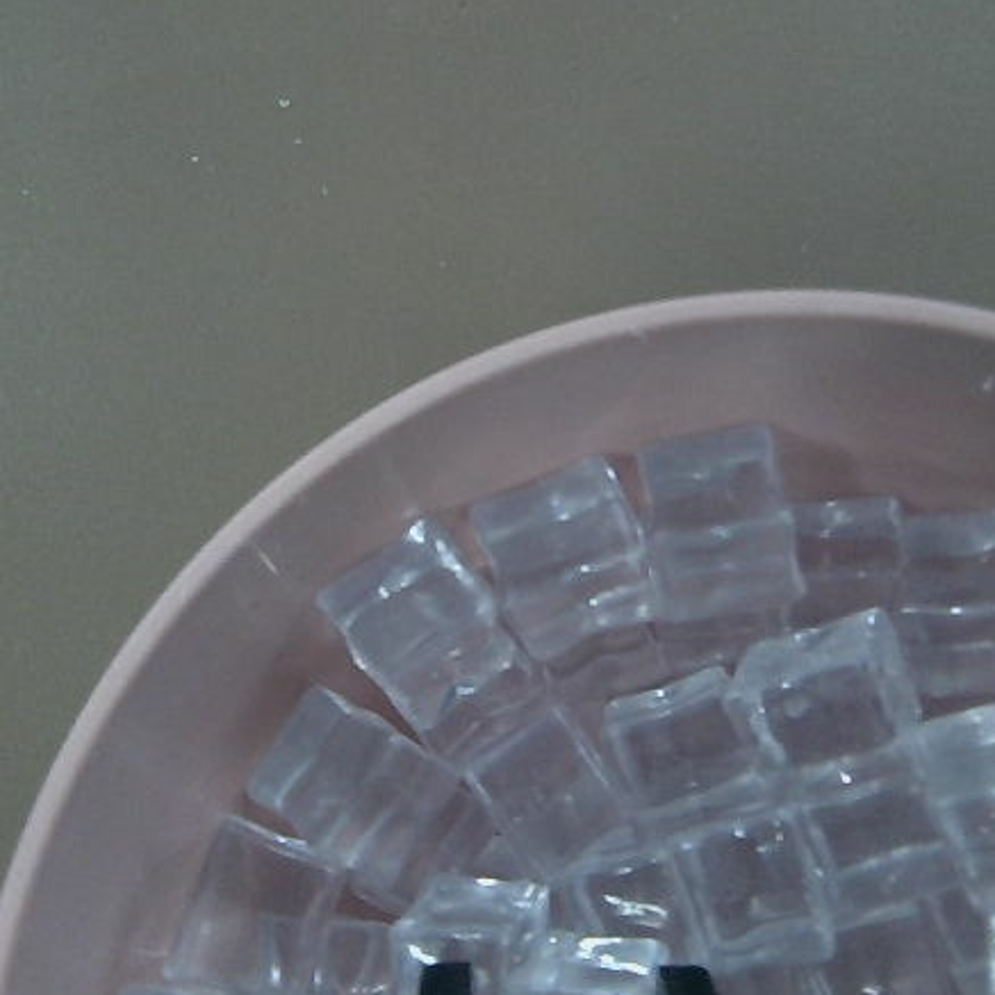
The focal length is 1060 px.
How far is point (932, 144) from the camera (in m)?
0.236
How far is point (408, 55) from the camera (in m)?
0.253
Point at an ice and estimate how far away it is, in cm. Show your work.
Location: (251, 932)
Edges: (194, 896), (319, 943)
Span in pixels = √((319 − 194)² + (943 − 896)²) = 134 px
True span ≈ 2.0 cm
Distance = focal length × true span ÷ span in pixels = 1060 × 2.0 ÷ 134 = 15.8 cm
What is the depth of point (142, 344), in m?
0.246
